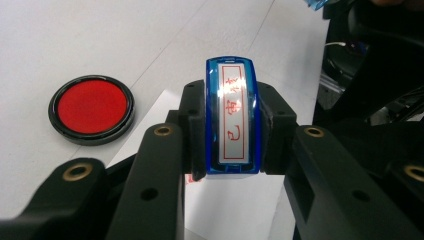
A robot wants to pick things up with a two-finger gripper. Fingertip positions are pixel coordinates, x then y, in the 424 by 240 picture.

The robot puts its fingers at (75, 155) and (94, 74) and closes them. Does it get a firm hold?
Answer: Yes

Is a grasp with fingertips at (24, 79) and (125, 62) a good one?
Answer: No

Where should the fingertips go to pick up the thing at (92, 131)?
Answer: [[39, 129], [143, 96]]

